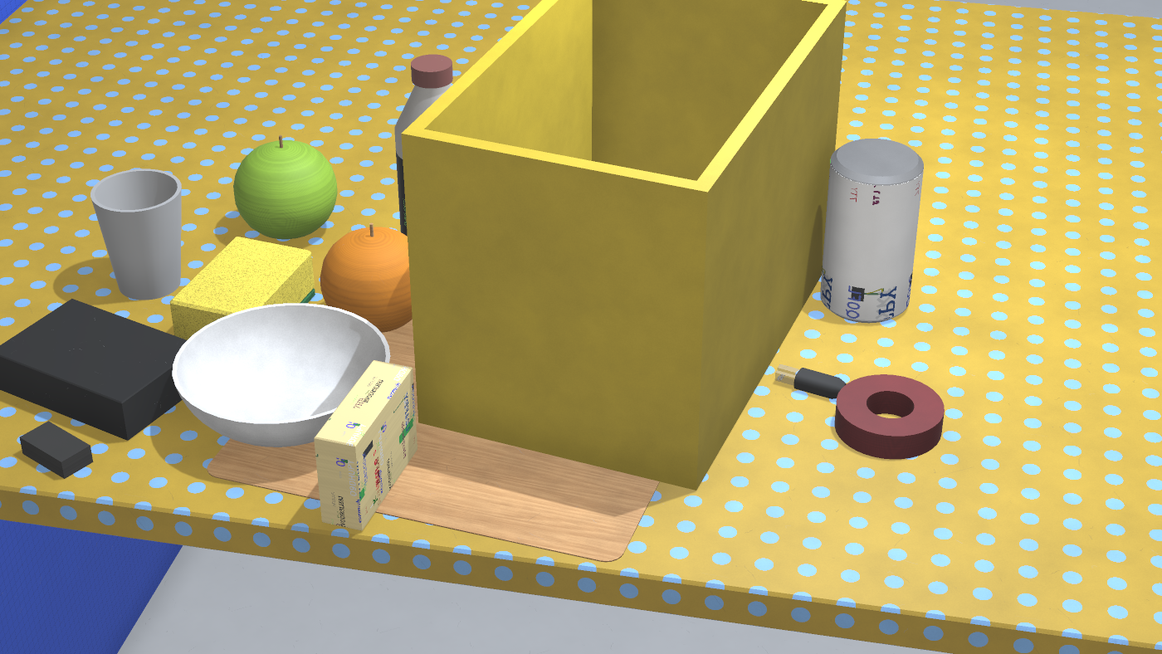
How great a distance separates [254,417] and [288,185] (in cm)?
23.6

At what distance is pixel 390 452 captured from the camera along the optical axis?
1.234 metres

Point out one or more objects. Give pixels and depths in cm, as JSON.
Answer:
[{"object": "cup", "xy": [141, 230], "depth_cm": 140.2}, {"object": "plug", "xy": [810, 381], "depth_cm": 133.1}]

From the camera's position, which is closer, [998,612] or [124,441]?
[998,612]

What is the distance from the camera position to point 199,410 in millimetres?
1246

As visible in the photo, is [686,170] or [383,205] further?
[383,205]

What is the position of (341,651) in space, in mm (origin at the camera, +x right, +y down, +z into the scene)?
(-289, 391, 2323)

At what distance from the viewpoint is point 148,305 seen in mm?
1436

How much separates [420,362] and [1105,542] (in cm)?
45.5

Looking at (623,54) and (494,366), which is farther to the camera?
(623,54)

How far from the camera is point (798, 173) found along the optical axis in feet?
4.353

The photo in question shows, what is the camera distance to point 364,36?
183.9 cm

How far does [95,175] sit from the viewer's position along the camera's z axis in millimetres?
1607

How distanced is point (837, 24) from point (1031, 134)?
1.269ft

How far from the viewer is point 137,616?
93.25 inches

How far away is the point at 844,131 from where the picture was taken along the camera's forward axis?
5.481ft

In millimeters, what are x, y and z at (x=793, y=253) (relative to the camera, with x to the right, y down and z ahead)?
(150, -52, 1363)

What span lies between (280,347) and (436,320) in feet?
0.503
